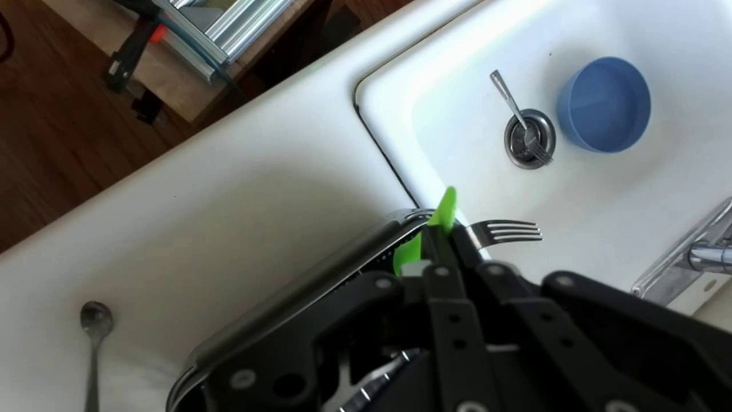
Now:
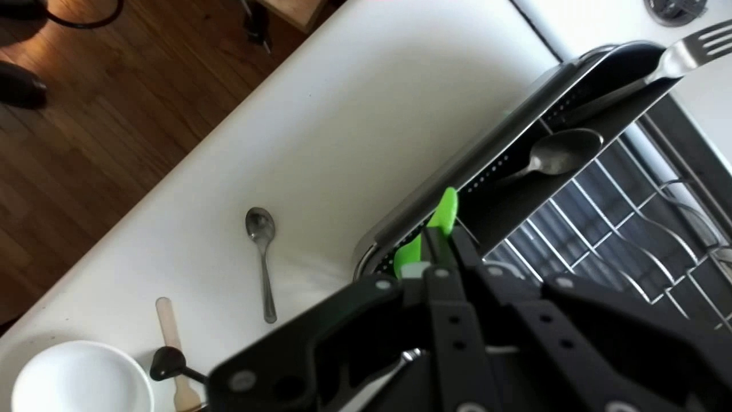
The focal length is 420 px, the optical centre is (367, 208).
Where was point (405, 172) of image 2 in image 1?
[258, 279]
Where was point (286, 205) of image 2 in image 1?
[130, 300]
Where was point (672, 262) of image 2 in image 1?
hidden
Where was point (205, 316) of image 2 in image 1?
out of view
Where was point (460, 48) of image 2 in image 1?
[325, 174]
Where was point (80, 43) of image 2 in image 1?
out of view
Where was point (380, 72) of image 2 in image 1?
[247, 184]
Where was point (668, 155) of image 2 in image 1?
hidden
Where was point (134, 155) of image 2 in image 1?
[9, 184]
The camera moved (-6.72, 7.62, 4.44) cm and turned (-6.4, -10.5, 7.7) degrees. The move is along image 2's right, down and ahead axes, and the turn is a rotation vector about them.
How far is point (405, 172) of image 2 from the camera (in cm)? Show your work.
Same point in image 1: (258, 279)
Lens distortion: small
Without the rotation = (258, 279) rotated by (6.4, 10.5, -7.7) degrees = (345, 238)
Disparity in y = 238 - 172 = 66 px
Pixels from centre = 238 - 208 = 30 px
Depth = (focal length · move down - pixels from centre · move ahead) / disparity = (420 · 7.62 - 30 · 4.44) / 66 = (3200.4 - 133.2) / 66 = 3067.2 / 66 = 46.5 cm
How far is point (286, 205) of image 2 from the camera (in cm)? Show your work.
Same point in image 1: (130, 300)
Lens distortion: small
Without the rotation = (130, 300) rotated by (6.4, 10.5, -7.7) degrees = (236, 270)
Disparity in y = 270 - 205 = 65 px
Pixels from centre = 270 - 208 = 62 px
Depth = (focal length · move down - pixels from centre · move ahead) / disparity = (420 · 7.62 - 62 · 4.44) / 65 = (3200.4 - 275.28) / 65 = 2925.12 / 65 = 45.0 cm
